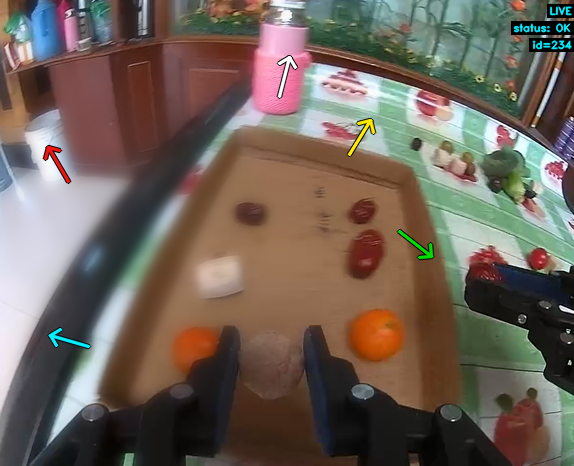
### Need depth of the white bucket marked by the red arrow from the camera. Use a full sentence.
The camera depth at the white bucket marked by the red arrow is 121.7 cm.

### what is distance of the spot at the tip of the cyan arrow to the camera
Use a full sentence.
The range from the camera to the spot at the tip of the cyan arrow is 15.3 cm.

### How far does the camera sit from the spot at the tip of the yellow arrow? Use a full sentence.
The depth of the spot at the tip of the yellow arrow is 48.8 cm.

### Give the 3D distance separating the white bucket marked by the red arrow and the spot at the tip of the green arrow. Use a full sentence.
The vector from the white bucket marked by the red arrow to the spot at the tip of the green arrow has a length of 182.6 cm.

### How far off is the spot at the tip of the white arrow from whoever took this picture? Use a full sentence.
The spot at the tip of the white arrow is at a depth of 37.0 cm.

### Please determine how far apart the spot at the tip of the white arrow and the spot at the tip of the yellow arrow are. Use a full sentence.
The direct distance between the spot at the tip of the white arrow and the spot at the tip of the yellow arrow works out to 19.1 cm.

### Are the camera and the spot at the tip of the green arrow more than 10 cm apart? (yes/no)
yes

